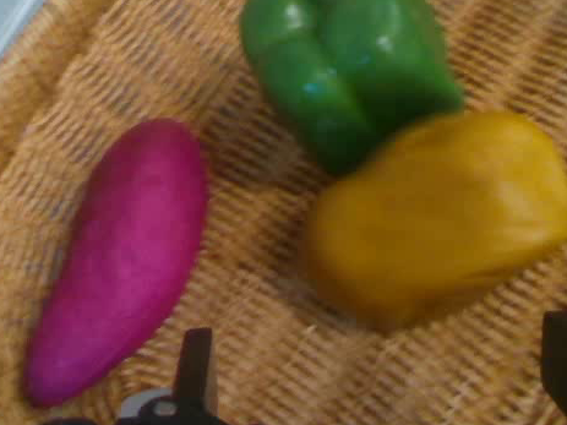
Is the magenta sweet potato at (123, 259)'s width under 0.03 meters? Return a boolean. False
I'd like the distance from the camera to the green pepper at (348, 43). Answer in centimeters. 23.3 centimeters
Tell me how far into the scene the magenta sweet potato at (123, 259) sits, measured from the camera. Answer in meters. 0.250 meters
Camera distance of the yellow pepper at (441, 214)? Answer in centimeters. 23.2 centimeters
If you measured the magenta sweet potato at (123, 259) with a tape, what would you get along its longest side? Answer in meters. 0.104 meters
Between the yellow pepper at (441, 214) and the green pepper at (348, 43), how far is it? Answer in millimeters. 61 millimeters
